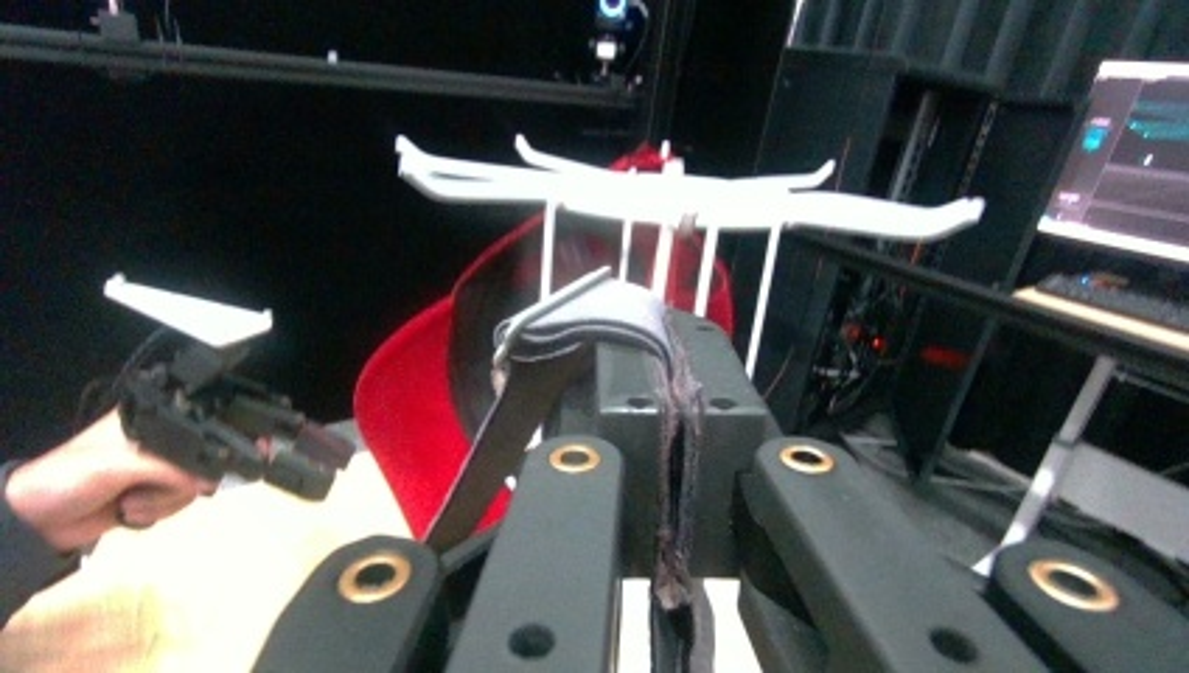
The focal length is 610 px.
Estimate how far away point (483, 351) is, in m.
0.42
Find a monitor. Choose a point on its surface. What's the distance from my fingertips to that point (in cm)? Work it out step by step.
Where the fingertips would meet: pixel (641, 382), depth: about 11.2 cm
Monitor: pixel (1117, 208), depth: about 120.9 cm
Forward = object depth - fingertip depth = 120.9 - 11.2 = 109.7 cm
Right of the fingertips: about 104.2 cm
Down from the fingertips: about -26.7 cm
Straight-line distance = sqrt(forward^2 + right^2 + down^2) = sqrt(109.7^2 + 104.2^2 + (-26.7)^2) = 153.6 cm
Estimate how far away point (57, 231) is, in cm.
87.2
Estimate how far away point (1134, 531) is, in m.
1.28
